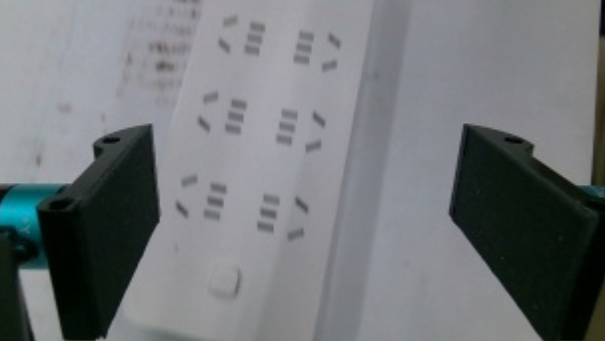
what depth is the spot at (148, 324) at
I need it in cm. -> 18.9
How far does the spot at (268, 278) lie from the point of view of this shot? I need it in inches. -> 7.7
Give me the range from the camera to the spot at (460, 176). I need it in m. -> 0.124
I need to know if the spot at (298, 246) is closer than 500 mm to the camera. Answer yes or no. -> Yes.
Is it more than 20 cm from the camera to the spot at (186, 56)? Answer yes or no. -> Yes.
